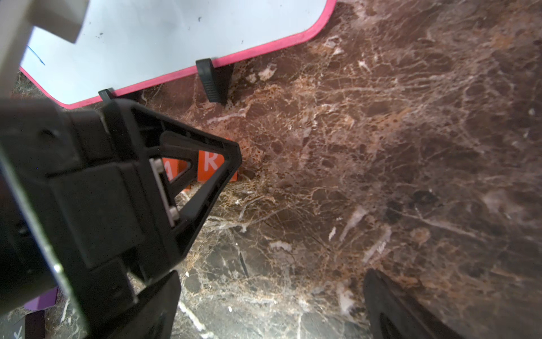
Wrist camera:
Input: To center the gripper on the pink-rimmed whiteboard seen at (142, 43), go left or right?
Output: left
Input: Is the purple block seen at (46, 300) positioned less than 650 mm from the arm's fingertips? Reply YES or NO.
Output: YES
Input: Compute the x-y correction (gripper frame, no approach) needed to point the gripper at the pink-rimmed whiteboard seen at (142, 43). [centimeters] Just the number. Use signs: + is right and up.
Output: [-11.1, 10.9]
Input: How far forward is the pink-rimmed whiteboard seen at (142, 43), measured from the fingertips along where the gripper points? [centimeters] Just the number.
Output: 13.1
